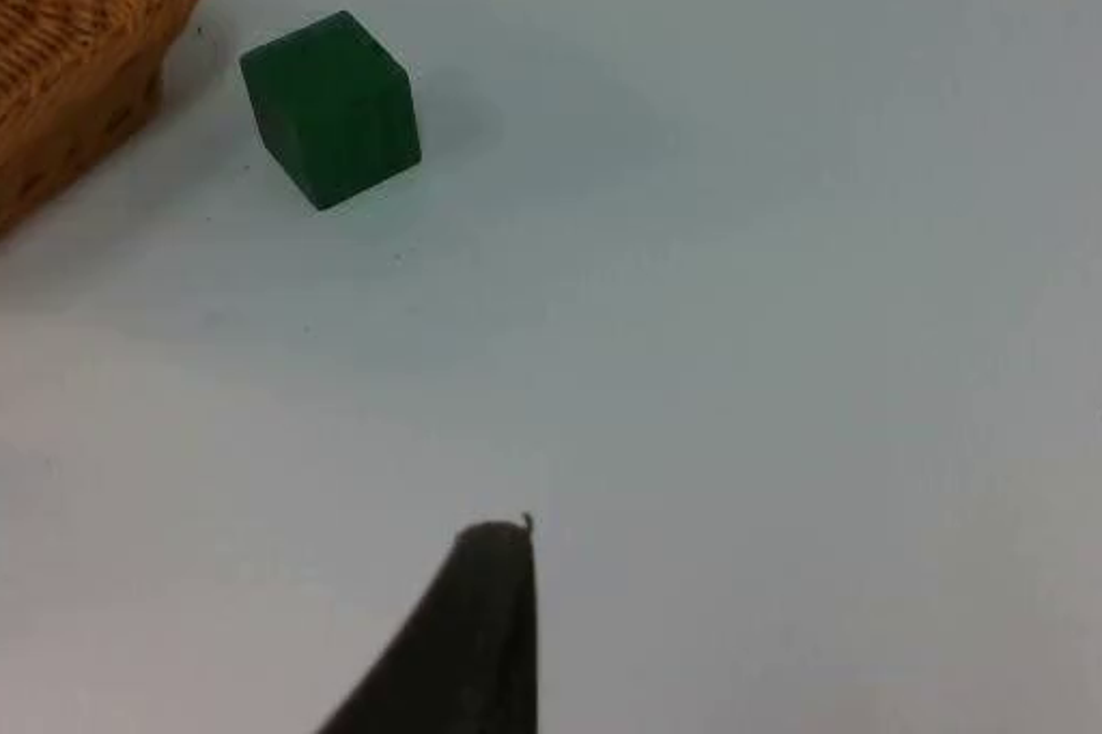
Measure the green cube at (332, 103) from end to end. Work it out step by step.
Physical size ≈ 6.7 cm
Endpoints: (301, 31), (369, 187)
Size in pixels = sqrt((369 - 301)^2 + (187 - 31)^2) = 170 px
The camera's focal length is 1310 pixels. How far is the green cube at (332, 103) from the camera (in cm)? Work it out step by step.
Depth = focal length * physical size / size in pixels = 1310 * 6.7 / 170 = 51.6 cm
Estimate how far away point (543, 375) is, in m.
0.475
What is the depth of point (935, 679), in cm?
39.9
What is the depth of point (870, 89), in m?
0.568
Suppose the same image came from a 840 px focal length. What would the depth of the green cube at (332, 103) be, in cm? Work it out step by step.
Depth = focal length * physical size / size in pixels = 840 * 6.7 / 170 = 33.1 cm
